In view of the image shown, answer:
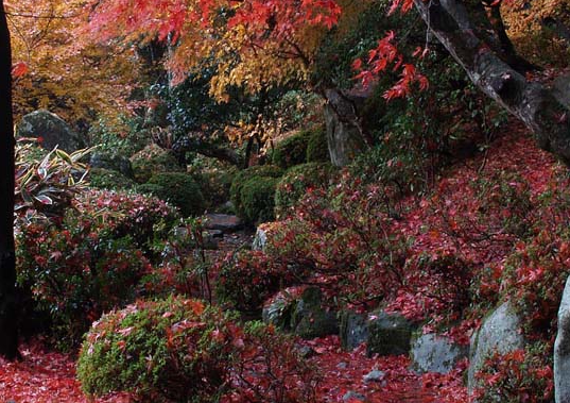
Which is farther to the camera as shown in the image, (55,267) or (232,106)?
(232,106)

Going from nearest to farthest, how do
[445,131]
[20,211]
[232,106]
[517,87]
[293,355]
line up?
[293,355] → [517,87] → [20,211] → [445,131] → [232,106]

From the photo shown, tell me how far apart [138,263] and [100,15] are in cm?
417

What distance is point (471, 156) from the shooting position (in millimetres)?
11910

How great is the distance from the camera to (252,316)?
385 inches

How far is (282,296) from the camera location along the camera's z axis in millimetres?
9688

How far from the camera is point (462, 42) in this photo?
744 cm

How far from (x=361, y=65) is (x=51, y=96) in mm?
6711

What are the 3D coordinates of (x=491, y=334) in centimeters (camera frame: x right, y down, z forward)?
(166, 106, 634)

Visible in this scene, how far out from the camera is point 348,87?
12.6m

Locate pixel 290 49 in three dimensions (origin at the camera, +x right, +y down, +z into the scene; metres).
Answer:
(0.09, -2.39, 12.61)

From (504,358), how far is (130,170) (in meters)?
10.8

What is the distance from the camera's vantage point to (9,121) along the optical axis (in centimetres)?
745

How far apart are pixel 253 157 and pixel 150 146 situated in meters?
2.39

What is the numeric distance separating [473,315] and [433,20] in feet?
9.17

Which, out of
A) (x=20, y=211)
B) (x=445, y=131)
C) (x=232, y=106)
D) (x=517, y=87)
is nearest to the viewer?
(x=517, y=87)

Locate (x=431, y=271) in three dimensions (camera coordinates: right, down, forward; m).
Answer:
(1.50, 0.71, 8.10)

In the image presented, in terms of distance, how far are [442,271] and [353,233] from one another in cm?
198

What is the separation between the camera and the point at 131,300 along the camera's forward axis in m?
8.25

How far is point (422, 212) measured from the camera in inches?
415

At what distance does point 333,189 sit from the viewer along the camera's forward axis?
11.9m

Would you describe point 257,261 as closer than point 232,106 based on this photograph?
Yes
